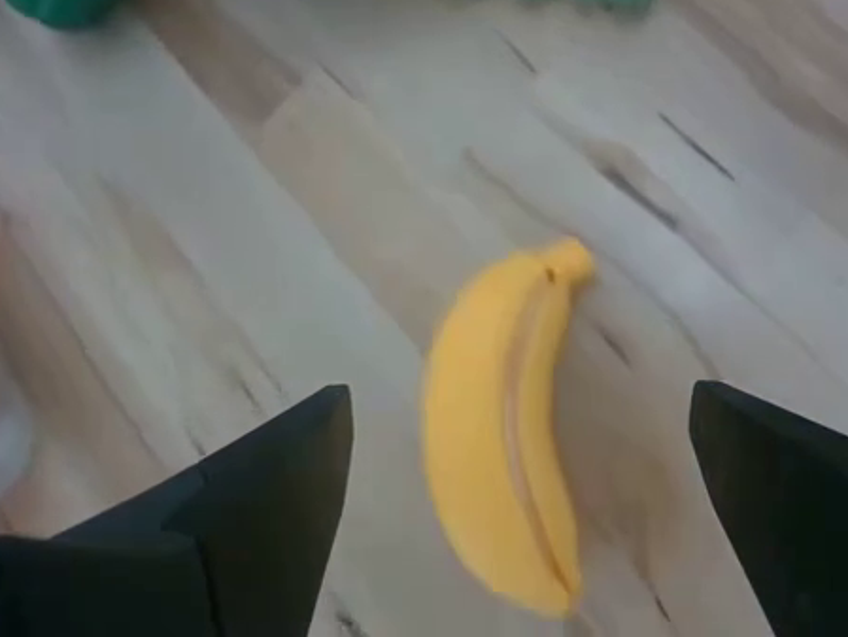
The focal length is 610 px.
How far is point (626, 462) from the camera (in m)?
0.17
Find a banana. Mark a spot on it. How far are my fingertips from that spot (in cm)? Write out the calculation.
Where the fingertips would meet: at (524, 405), depth ~ 10.9 cm
Banana: at (493, 475), depth ~ 15.0 cm
Forward = object depth - fingertip depth = 15.0 - 10.9 = 4.1 cm
Right of the fingertips ~ -0.3 cm
Down from the fingertips ~ 2.4 cm
Distance = sqrt(forward**2 + right**2 + down**2) = sqrt(4.1**2 + (-0.3)**2 + 2.4**2) = 4.8 cm
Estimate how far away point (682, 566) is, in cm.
16.4
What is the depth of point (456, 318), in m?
0.16
